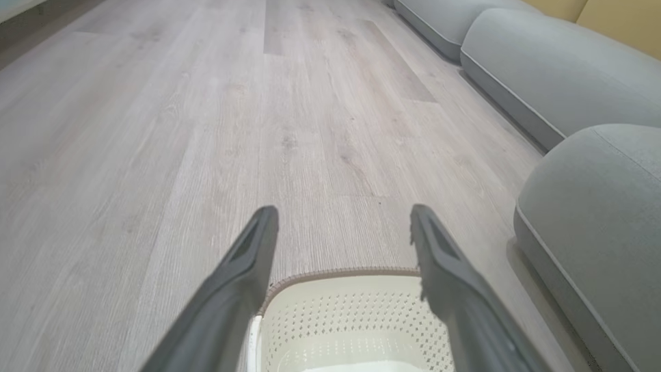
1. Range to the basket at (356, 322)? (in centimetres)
53.9 cm.
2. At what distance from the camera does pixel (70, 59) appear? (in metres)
1.156 m.
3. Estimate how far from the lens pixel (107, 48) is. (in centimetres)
127.8 cm.
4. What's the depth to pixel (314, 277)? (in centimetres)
47.2 cm.
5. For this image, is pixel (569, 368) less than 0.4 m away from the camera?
No.
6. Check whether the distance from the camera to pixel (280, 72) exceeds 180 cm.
No.
